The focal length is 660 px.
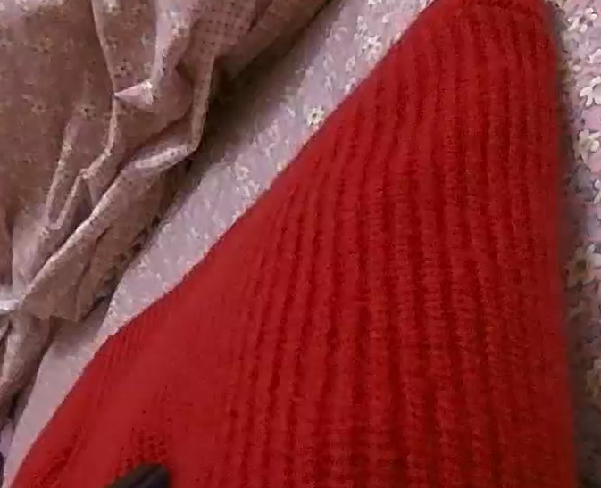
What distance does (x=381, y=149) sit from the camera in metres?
0.14

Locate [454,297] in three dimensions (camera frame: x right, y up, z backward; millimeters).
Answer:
(26, -9, -110)

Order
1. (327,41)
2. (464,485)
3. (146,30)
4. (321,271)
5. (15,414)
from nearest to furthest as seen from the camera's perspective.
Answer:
(464,485), (321,271), (327,41), (146,30), (15,414)

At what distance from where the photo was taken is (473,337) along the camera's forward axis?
105mm

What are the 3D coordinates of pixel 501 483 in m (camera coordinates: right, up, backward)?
(0.029, -0.035, -0.090)

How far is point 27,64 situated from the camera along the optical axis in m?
0.44

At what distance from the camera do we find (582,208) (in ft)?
0.52

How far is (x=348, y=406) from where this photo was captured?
97 mm

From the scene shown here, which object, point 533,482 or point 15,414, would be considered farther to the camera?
point 15,414

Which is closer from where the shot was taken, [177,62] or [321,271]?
[321,271]

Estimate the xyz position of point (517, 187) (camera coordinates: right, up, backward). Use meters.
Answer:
(0.044, 0.012, -0.131)

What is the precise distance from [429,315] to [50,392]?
592 millimetres

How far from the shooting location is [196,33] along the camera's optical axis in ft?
1.22

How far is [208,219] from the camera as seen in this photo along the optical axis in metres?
0.41

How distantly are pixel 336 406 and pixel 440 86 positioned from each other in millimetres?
88

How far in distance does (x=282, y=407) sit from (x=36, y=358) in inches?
26.69

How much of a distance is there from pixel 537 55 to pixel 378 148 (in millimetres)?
63

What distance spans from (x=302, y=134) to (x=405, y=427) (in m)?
0.26

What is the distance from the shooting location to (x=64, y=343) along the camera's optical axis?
24.84 inches

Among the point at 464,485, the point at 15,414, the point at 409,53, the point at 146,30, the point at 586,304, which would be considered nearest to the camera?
the point at 464,485

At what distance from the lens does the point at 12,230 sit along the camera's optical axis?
53.2cm

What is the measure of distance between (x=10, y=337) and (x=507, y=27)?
2.156 feet

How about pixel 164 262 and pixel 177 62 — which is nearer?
pixel 177 62
